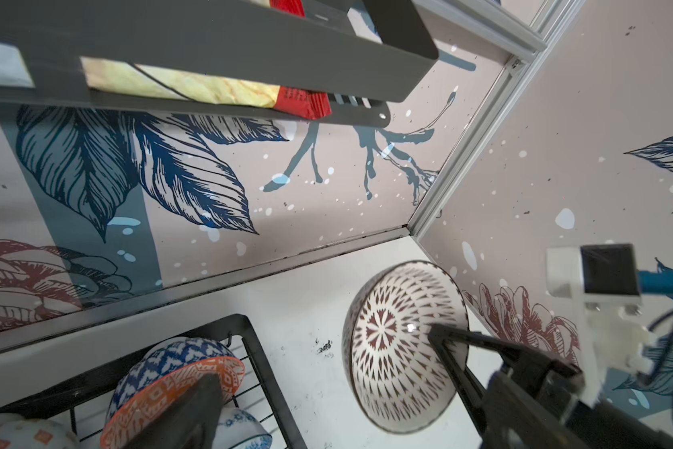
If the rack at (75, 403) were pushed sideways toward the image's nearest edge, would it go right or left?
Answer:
left
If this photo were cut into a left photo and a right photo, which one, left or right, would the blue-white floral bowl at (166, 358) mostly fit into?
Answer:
left
